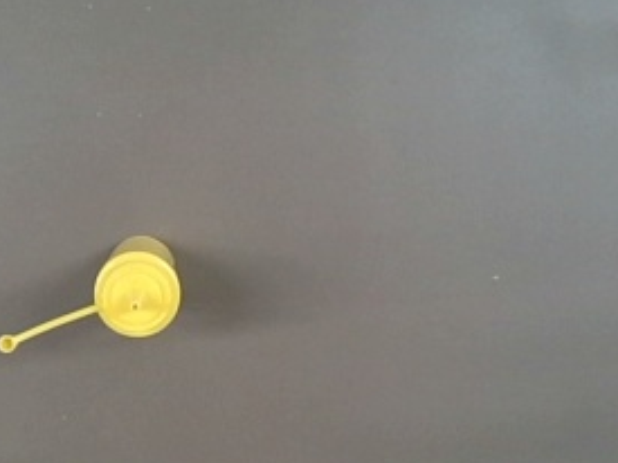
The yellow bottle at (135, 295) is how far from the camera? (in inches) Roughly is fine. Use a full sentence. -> From the viewpoint of this photo, the yellow bottle at (135, 295) is 18 inches away.
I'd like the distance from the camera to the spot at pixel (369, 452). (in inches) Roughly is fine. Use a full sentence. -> In camera coordinates, the spot at pixel (369, 452) has a depth of 25 inches.
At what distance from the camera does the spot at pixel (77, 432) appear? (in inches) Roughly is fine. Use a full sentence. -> The spot at pixel (77, 432) sits 24 inches from the camera.
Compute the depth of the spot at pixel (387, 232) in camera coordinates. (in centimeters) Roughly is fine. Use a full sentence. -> In this image, the depth of the spot at pixel (387, 232) is roughly 64 centimeters.
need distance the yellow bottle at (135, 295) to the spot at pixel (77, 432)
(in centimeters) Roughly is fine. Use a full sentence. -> The segment joining the yellow bottle at (135, 295) and the spot at pixel (77, 432) has a length of 20 centimeters.
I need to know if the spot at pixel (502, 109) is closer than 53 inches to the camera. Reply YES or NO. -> YES
